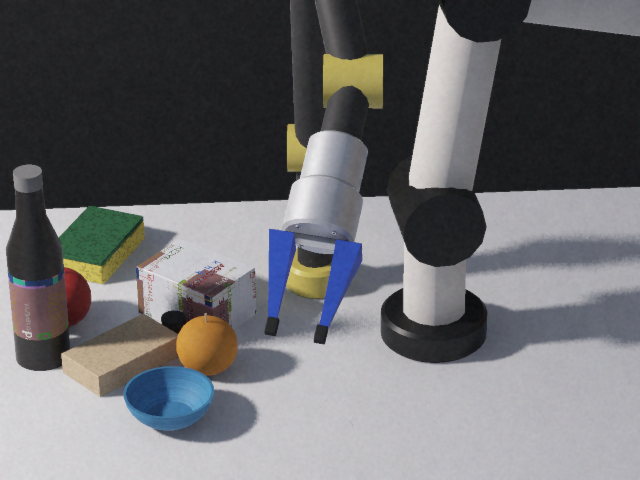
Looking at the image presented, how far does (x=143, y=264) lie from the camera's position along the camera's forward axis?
2.556m

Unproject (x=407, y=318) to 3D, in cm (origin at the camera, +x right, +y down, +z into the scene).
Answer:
(9.6, 8.6, 250.5)

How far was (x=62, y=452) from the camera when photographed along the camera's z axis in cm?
235.8

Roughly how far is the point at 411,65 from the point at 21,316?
2.583 feet

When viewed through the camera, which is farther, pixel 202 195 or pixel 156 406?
pixel 202 195

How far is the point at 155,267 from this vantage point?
2.550 metres

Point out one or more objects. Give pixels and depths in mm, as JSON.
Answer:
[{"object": "box", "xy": [120, 354], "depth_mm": 2465}]

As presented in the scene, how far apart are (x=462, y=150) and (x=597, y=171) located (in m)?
0.777

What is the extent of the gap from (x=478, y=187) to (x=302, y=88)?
2.381 feet

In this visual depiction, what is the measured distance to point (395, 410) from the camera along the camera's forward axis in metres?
2.417

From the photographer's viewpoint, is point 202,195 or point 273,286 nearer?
point 273,286

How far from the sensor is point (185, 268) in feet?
8.358

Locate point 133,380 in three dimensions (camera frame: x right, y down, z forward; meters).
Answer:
(-0.196, 0.148, 2.411)

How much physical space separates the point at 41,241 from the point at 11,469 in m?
0.246

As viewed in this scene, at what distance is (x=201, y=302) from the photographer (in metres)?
2.511

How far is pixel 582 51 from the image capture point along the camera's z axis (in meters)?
3.033

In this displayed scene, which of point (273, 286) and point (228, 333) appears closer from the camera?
point (273, 286)

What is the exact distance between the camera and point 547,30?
3.014m
